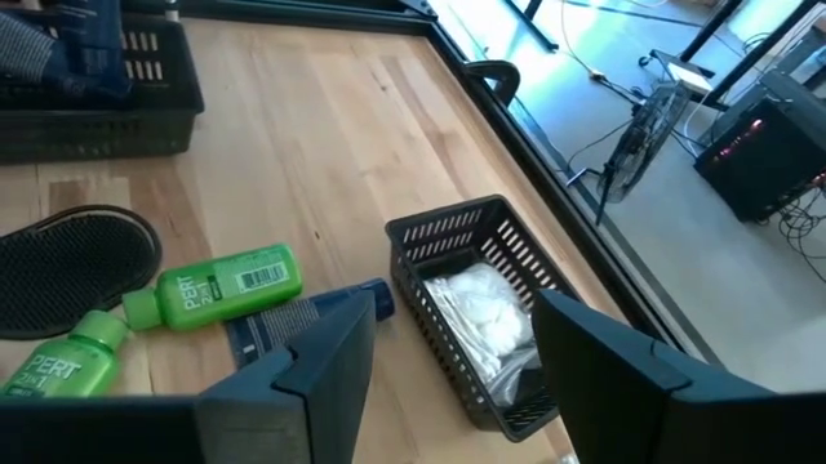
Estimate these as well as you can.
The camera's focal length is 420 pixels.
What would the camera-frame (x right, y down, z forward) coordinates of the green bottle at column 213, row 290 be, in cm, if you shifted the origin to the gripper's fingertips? (-13.3, 1.6, 13.7)
